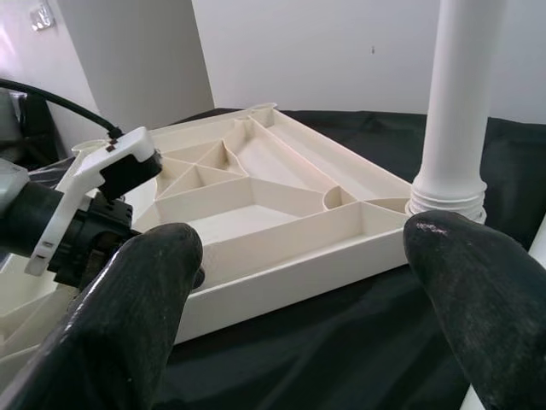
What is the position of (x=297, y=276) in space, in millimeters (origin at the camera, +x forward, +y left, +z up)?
(222, -15, -48)

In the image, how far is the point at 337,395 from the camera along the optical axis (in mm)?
179

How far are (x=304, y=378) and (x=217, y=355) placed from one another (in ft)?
0.178

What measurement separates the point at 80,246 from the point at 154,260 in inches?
6.83

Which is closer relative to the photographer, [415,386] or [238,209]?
[415,386]

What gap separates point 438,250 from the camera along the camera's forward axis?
0.080 m

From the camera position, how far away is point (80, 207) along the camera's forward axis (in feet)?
0.720

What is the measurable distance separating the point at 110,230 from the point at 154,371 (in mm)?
179

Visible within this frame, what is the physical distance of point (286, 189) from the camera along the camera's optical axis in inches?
13.24

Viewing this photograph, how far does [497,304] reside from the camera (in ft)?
0.206

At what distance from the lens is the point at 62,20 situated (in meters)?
1.088

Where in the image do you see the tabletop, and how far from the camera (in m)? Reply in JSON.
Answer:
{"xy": [281, 213], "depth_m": 0.344}

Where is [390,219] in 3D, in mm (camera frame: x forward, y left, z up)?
(261, -88, -15)

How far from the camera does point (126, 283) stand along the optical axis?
6.5 centimetres

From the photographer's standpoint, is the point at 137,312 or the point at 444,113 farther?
the point at 444,113

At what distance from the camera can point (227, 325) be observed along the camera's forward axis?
22.5 cm

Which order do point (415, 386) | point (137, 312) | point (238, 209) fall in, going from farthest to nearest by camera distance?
point (238, 209), point (415, 386), point (137, 312)
